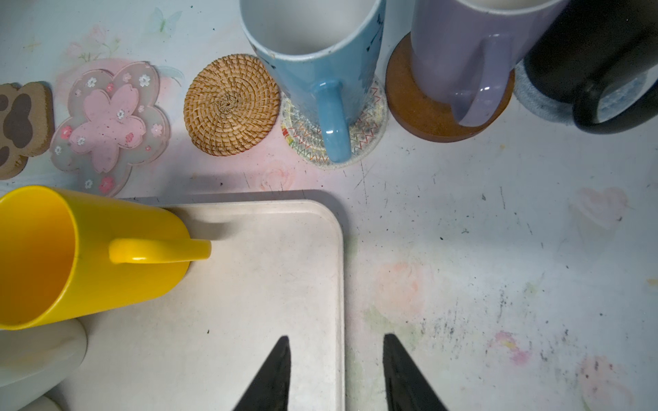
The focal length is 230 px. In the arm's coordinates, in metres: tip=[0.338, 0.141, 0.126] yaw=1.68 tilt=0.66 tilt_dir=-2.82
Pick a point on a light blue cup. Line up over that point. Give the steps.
Light blue cup: pixel (314, 72)
Where the gripper would land: (354, 298)
Offset right in the image ~ -0.012 m
Offset up in the image ~ 0.126 m
Image right, in the arm's axes = (cos(yaw), sin(yaw)) = (cos(1.68), sin(1.68)) = (-0.109, 0.994)
Image up, in the arm's axes = (-sin(yaw), cos(yaw)) = (-0.994, -0.109)
Move = offset right * image right + offset up * image up = -0.012 * (-0.109, 0.994) + 0.126 * (-0.994, -0.109) = (-0.124, -0.026) m
Goal = tip + move = (0.338, 0.141) + (-0.124, -0.026) = (0.214, 0.115) m
Distance to move = sqrt((-0.124)**2 + (-0.026)**2) = 0.127 m
Already lined up (within 0.02 m)? 0.127 >= 0.02, so no
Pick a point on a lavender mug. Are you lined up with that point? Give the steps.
Lavender mug: pixel (471, 37)
Where the gripper would land: (354, 298)
Offset right in the image ~ 0.077 m
Offset up in the image ~ 0.151 m
Image right, in the arm's axes = (cos(yaw), sin(yaw)) = (cos(1.68), sin(1.68)) = (-0.109, 0.994)
Image up, in the arm's axes = (-sin(yaw), cos(yaw)) = (-0.994, -0.109)
Move = offset right * image right + offset up * image up = 0.077 * (-0.109, 0.994) + 0.151 * (-0.994, -0.109) = (-0.158, 0.060) m
Goal = tip + move = (0.338, 0.141) + (-0.158, 0.060) = (0.180, 0.201) m
Distance to move = sqrt((-0.158)**2 + 0.060**2) = 0.169 m
Lined up (within 0.02 m)? 0.169 >= 0.02, so no
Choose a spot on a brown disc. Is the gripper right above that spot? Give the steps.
Brown disc: pixel (421, 114)
Where the gripper would land: (354, 298)
Offset right in the image ~ 0.064 m
Offset up in the image ~ 0.152 m
Image right, in the arm's axes = (cos(yaw), sin(yaw)) = (cos(1.68), sin(1.68)) = (-0.109, 0.994)
Image up, in the arm's axes = (-sin(yaw), cos(yaw)) = (-0.994, -0.109)
Move = offset right * image right + offset up * image up = 0.064 * (-0.109, 0.994) + 0.152 * (-0.994, -0.109) = (-0.158, 0.047) m
Goal = tip + move = (0.338, 0.141) + (-0.158, 0.047) = (0.180, 0.188) m
Distance to move = sqrt((-0.158)**2 + 0.047**2) = 0.165 m
Lined up (within 0.02 m)? 0.165 >= 0.02, so no
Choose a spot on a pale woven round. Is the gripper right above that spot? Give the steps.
Pale woven round: pixel (231, 99)
Where the gripper would land: (354, 298)
Offset right in the image ~ -0.128 m
Offset up in the image ~ 0.189 m
Image right, in the arm's axes = (cos(yaw), sin(yaw)) = (cos(1.68), sin(1.68)) = (-0.109, 0.994)
Image up, in the arm's axes = (-sin(yaw), cos(yaw)) = (-0.994, -0.109)
Move = offset right * image right + offset up * image up = -0.128 * (-0.109, 0.994) + 0.189 * (-0.994, -0.109) = (-0.174, -0.148) m
Goal = tip + move = (0.338, 0.141) + (-0.174, -0.148) = (0.164, -0.007) m
Distance to move = sqrt((-0.174)**2 + (-0.148)**2) = 0.228 m
Lined up (within 0.02 m)? 0.228 >= 0.02, so no
